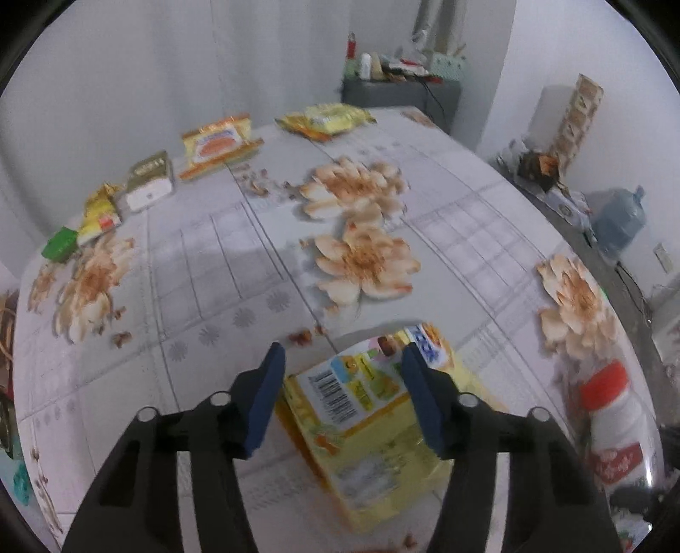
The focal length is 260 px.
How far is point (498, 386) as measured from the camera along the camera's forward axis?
13.2cm

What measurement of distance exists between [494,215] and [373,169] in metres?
0.13

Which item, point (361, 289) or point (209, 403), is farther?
point (361, 289)

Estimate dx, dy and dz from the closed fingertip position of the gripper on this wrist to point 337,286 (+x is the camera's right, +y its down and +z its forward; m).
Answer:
(-0.002, -0.034, 0.038)

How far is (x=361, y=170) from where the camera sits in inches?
9.55

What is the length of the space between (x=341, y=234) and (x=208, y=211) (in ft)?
0.41

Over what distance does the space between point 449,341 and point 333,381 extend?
0.257 ft

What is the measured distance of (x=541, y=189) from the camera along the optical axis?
1.00 metres

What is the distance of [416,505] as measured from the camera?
3.81 inches

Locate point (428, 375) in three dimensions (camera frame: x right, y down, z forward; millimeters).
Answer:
(33, 34, 91)

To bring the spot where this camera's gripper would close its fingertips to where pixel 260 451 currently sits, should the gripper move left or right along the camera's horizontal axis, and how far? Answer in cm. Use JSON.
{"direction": "left", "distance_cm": 4.1}

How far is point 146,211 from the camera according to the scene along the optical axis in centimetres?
21.3

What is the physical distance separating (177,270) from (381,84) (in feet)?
2.99

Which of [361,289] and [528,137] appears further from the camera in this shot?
[528,137]

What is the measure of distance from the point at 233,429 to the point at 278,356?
46 millimetres

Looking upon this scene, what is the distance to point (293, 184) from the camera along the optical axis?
0.747 feet

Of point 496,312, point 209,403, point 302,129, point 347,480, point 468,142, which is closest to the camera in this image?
point 209,403

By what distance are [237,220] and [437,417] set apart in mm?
198

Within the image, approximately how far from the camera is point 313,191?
0.22 metres

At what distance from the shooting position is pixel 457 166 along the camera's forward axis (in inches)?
10.21

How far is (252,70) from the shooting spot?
1.881ft

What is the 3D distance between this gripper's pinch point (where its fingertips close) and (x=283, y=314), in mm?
47

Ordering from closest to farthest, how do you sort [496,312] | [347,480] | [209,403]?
[209,403] < [347,480] < [496,312]

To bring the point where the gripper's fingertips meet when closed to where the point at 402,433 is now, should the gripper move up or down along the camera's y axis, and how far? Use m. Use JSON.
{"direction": "down", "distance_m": 0.034}

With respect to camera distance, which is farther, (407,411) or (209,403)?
(407,411)

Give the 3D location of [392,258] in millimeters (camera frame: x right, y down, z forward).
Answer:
(37, -19, 183)

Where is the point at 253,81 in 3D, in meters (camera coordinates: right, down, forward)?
(-0.277, -0.647, 0.607)
